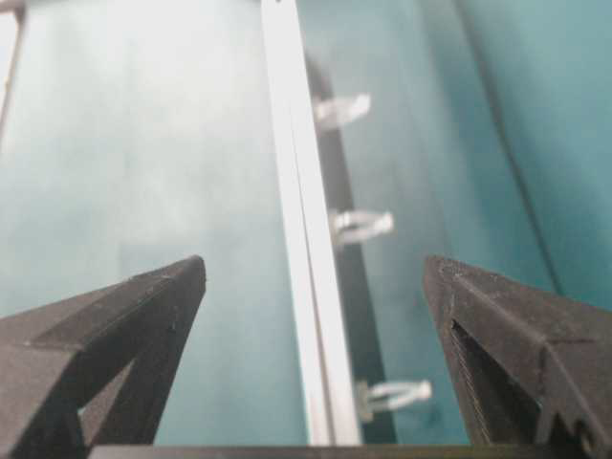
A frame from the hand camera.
how far away is the point at <237, 270> from the point at <90, 84>
Report lengths in mm. Format: JSON
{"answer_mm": 278}
What is the distance between the camera and the point at <218, 37> in mm? Format: JSON
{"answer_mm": 635}
Estimate the distance from the camera to the point at <90, 84>. Report lengths in mm. Format: JSON
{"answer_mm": 628}
Tell which is farther away: the point at <70, 149> or the point at <237, 270>. Format: JSON
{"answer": "point at <70, 149>"}
What's the range from the camera to the point at <68, 16> in mm? Format: JSON
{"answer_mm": 688}
What's the distance to the point at <78, 159> from the camera position in mm? Format: JSON
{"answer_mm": 578}
i need the depth for the point at <15, 22>
Report lengths in mm. Format: JSON
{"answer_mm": 698}
What is the true 3D distance from the point at <68, 16> to the point at <78, 159> in mm? Format: JSON
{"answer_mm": 210}
